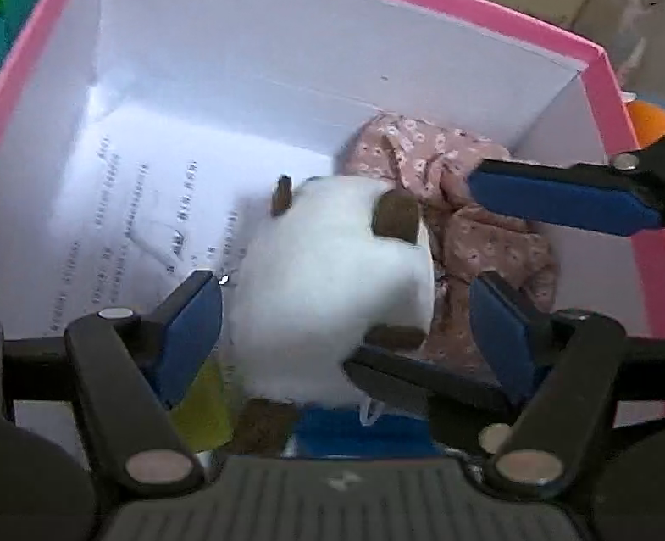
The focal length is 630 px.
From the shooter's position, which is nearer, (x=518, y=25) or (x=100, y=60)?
(x=518, y=25)

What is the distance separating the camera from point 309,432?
214 mm

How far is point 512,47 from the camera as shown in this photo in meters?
0.229

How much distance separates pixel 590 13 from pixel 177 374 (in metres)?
1.306

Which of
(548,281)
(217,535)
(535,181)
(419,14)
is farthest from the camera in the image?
(548,281)

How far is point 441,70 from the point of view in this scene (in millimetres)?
241

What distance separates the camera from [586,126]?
0.759 ft

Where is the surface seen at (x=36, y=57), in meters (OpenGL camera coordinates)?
(-0.083, 0.056, -0.154)

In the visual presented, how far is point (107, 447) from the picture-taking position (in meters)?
0.068

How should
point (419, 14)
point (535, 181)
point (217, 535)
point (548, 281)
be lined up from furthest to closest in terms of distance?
point (548, 281) → point (419, 14) → point (535, 181) → point (217, 535)

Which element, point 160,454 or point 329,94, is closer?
point 160,454

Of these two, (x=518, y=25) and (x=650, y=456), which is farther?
(x=518, y=25)

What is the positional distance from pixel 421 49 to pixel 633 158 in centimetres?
10.5

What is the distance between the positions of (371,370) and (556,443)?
8.5 cm

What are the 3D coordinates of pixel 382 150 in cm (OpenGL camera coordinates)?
(2.1, 5.0, -26.1)

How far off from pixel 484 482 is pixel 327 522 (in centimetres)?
1.7

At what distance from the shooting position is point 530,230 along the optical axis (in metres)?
0.256

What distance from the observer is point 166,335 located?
0.372 feet

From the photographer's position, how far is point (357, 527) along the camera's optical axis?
54mm

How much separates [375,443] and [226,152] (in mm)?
142

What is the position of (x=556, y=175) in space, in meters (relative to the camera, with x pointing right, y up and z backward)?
(0.063, 0.025, -0.167)

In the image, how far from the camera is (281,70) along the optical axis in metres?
0.247

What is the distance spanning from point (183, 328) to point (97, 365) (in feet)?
0.111
